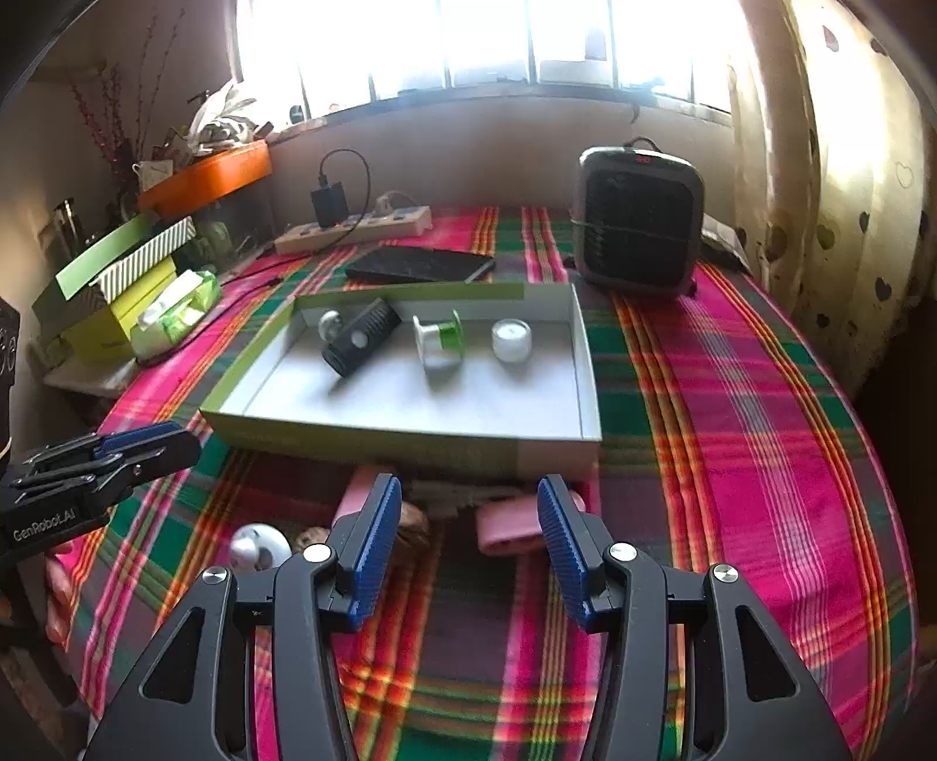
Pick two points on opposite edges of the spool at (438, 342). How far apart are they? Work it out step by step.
Actual size ≈ 2.9 cm
Edge pixels: (416, 345), (462, 340)
Apparent size = √((462 - 416)² + (345 - 340)²) = 46 px
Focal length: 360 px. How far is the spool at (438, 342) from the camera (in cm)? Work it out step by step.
Depth = focal length · actual size / apparent size = 360 · 2.9 / 46 = 22.7 cm
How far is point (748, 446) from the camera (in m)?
0.17
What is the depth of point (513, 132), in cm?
47.2
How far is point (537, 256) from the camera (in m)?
0.38
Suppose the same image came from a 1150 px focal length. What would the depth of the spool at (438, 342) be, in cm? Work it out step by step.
Depth = focal length · actual size / apparent size = 1150 · 2.9 / 46 = 72.5 cm
